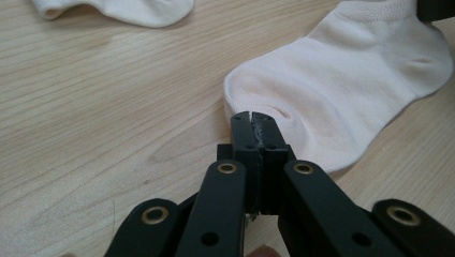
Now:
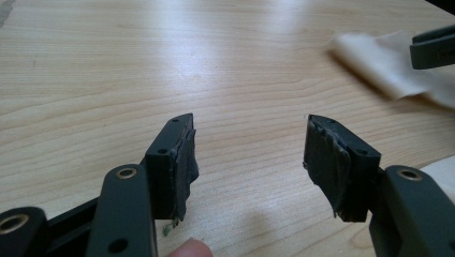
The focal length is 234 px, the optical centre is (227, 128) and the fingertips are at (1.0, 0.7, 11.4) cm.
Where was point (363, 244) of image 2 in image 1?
[165, 156]
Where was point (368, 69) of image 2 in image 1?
out of view
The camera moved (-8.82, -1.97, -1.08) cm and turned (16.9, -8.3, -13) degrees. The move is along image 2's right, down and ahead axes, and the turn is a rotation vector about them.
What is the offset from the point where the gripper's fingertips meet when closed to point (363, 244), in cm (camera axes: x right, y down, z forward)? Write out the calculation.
Same point in image 1: (165, 156)
Lens distortion: small
With the camera's turn undone = (165, 156) rotated by (-16.9, 8.3, 13) degrees = (184, 216)
Shift in x = 184 − 363 = -179 px
Pixels from centre = 184 − 227 = -43 px
Depth = (focal length × move right − pixels from centre × move ahead) / shift = (234 × (-8.82) − (-43) × (-1.08)) / (-179) = (-2063.88 − 46.44) / (-179) = -2110.32 / (-179) = 11.8 cm
Right of the camera = (x − centre x) × depth / focal length = (363 − 227) × 11.8 / 234 = 6.9 cm
Down from the camera = (y − centre y) × depth / focal length = (244 − 128) × 11.8 / 234 = 5.8 cm
From the fingertips = (right, down, depth) − fingertips = (6.9, 5.8, 11.8) − (1.0, 0.7, 11.4) = (5.9, 5.1, 0.4) cm
Would the fingertips close on that exact spot? no
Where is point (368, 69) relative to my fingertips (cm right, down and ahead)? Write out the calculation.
Same point in image 1: out of view, so can't triangulate
Estimated depth ≈ 23.1 cm
Right of the camera ≈ 14.1 cm
Down from the camera ≈ -6.0 cm
From the fingertips = (right, down, depth) − fingertips = (14.1, -6.0, 23.1) − (1.0, 0.7, 11.4) = (13.1, -6.7, 11.7) cm
Would the fingertips close on that exact spot? no
